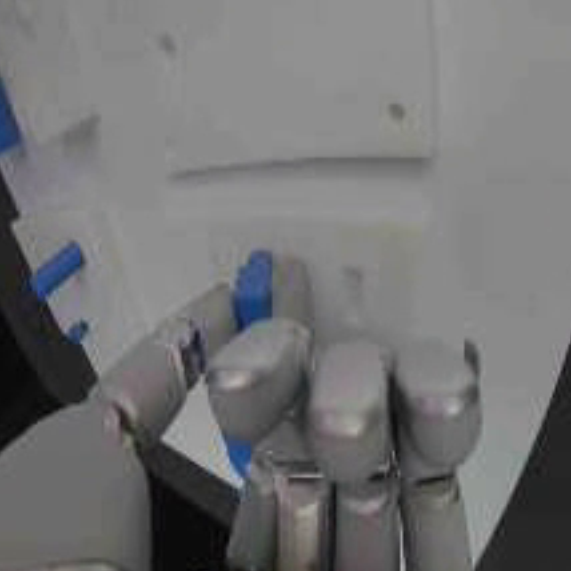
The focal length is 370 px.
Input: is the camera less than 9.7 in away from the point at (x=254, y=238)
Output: Yes.
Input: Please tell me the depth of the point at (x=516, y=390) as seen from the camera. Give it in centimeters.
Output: 12 cm.
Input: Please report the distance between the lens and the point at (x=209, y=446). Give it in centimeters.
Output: 29 cm.
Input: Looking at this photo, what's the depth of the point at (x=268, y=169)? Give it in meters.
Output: 0.14 m.
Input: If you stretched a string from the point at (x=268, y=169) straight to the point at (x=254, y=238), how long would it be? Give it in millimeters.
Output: 22 mm.
